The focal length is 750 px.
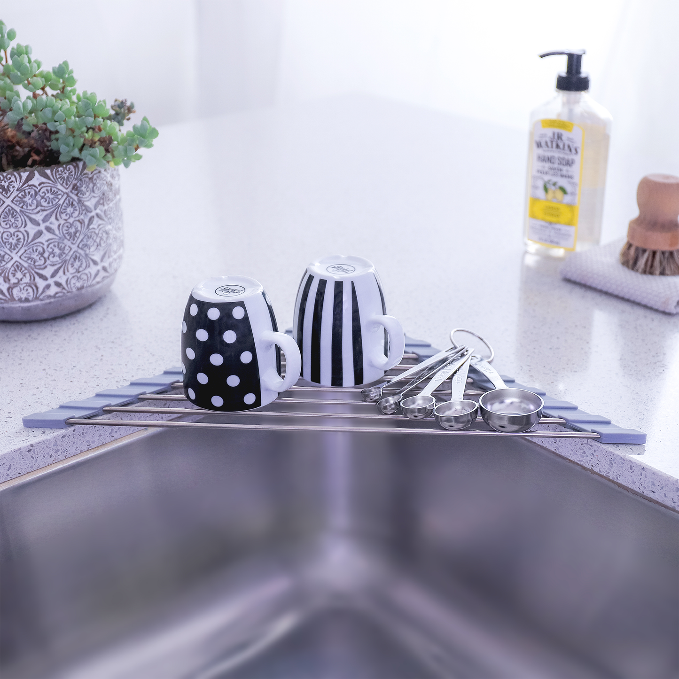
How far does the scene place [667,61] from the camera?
7.64 ft

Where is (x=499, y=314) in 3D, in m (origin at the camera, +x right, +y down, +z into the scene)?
(0.17, -0.03, 0.78)

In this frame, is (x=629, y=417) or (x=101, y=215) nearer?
(x=629, y=417)

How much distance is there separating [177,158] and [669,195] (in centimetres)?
86

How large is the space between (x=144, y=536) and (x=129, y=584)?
4cm

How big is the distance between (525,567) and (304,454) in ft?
0.72

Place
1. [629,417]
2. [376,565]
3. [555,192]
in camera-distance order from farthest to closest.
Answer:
[555,192] → [376,565] → [629,417]

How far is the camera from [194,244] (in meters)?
0.97

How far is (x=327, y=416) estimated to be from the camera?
56cm

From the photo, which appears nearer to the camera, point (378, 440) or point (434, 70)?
point (378, 440)

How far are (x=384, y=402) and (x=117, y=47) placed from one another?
2.83m

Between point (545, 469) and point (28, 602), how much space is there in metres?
0.44

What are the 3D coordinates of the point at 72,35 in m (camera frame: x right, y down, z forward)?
(-1.01, -1.16, 2.83)

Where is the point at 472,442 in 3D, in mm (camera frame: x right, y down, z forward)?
(117, 90, 655)

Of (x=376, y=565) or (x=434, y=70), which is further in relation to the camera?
(x=434, y=70)

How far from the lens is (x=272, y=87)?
340 cm

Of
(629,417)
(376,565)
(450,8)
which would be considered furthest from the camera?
(450,8)

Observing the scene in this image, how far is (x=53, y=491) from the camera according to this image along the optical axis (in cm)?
61

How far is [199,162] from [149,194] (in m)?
0.17

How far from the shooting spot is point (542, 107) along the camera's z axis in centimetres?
84

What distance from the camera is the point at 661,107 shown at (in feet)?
7.90

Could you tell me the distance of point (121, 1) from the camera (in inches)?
115

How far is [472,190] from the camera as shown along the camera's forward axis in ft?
3.76
